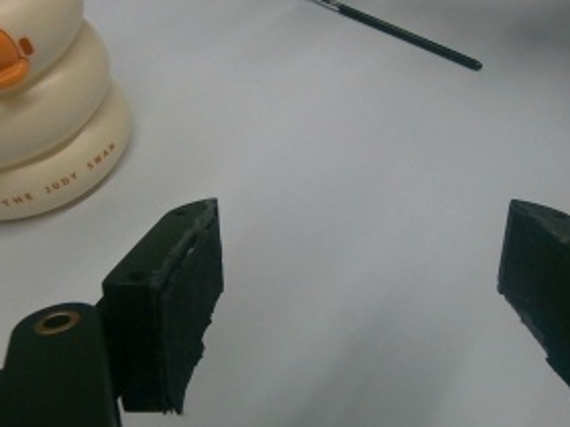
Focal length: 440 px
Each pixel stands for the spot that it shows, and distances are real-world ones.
How far are the spot at pixel (338, 255) and the spot at pixel (198, 47) from each other?

18.5 cm.

How far away does the spot at pixel (198, 47) sit from the point where this was shot?

30.4 cm.

What is the true 3D distance from the spot at pixel (450, 314) to the spot at pixel (357, 328)?

4.1 cm.

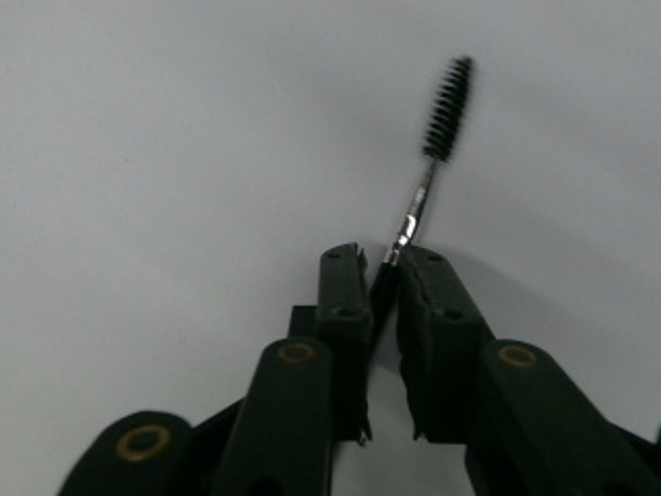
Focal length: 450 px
How far are the spot at pixel (137, 156) and the spot at pixel (207, 46) from each other?

3.6 cm.

How far away does the spot at pixel (581, 182) sit from the point where this was shot?

11.2 cm.

What is the true 3D distance from the spot at pixel (81, 470) to the spot at pixel (151, 282)?

6.9 cm.

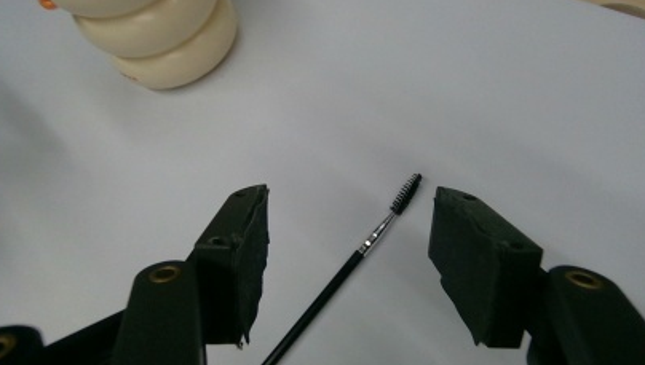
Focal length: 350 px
How far are the spot at pixel (363, 325) and the spot at pixel (31, 161) from each other?

28.0 cm.

How far away does the spot at pixel (363, 325) sit from the point where this was shot?

17.4 cm.

What is the true 3D distance from the spot at pixel (398, 160) to the spot at pixel (158, 281)?

16.6 cm.

